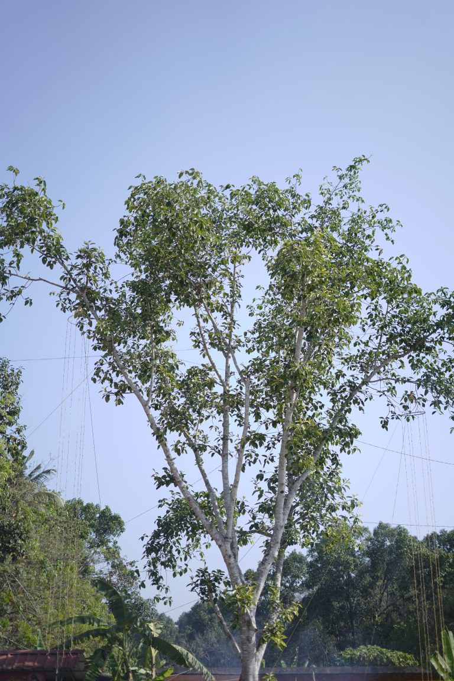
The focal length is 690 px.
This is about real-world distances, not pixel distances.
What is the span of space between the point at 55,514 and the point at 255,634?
10949 mm

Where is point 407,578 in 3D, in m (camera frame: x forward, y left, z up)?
(21.45, -5.65, -7.45)

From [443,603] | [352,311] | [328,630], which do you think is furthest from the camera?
[328,630]

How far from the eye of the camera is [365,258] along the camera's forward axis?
9.62 meters

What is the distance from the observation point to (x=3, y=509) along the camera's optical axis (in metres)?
11.5

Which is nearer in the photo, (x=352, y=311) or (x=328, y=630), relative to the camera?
(x=352, y=311)

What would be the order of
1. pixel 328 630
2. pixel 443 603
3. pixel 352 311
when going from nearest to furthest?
pixel 352 311 → pixel 443 603 → pixel 328 630

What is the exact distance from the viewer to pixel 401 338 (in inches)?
372

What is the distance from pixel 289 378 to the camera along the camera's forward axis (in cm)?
870

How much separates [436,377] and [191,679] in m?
7.92

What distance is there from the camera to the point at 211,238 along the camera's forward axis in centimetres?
902

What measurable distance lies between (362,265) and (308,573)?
1767 cm

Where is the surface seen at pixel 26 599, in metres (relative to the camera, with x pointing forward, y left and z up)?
(14.80, 4.33, -5.60)

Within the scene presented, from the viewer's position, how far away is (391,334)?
9.52 m

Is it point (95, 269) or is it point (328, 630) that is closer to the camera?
point (95, 269)

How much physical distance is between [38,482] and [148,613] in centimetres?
1023

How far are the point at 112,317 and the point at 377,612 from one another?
1826cm

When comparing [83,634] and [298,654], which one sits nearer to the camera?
[83,634]

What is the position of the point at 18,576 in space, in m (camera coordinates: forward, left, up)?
(14.58, 4.43, -5.02)

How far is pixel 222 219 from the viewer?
968 cm

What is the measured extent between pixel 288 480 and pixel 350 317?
237 cm

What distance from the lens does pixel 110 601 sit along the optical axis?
9531mm

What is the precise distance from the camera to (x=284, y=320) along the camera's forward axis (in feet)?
31.4
